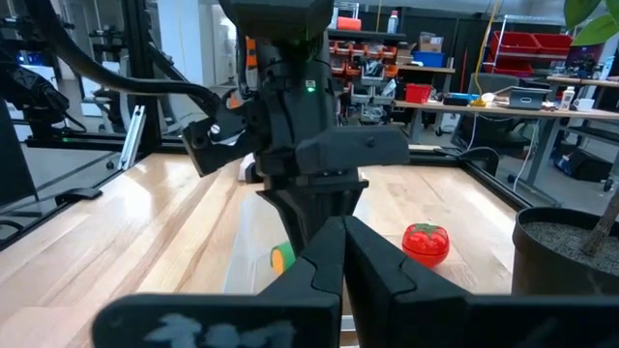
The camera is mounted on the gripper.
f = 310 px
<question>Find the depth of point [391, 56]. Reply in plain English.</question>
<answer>The estimated depth of point [391, 56] from the camera is 6.4 feet.</answer>
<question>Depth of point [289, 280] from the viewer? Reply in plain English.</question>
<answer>Point [289, 280] sits 0.2 feet from the camera.</answer>
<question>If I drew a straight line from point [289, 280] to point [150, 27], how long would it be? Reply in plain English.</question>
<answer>A straight line from point [289, 280] to point [150, 27] would be 2.4 feet long.</answer>
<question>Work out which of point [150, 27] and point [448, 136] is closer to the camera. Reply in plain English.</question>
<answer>The nearer to the camera, of point [150, 27] and point [448, 136], is point [150, 27].</answer>
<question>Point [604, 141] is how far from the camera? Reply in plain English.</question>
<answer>The picture puts point [604, 141] at a depth of 9.1 feet.</answer>
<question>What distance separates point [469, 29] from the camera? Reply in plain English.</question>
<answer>The camera sees point [469, 29] at a depth of 11.4 feet.</answer>
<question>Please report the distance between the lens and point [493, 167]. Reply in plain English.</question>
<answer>Along the camera's viewing axis, point [493, 167] is 2.3 feet out.</answer>
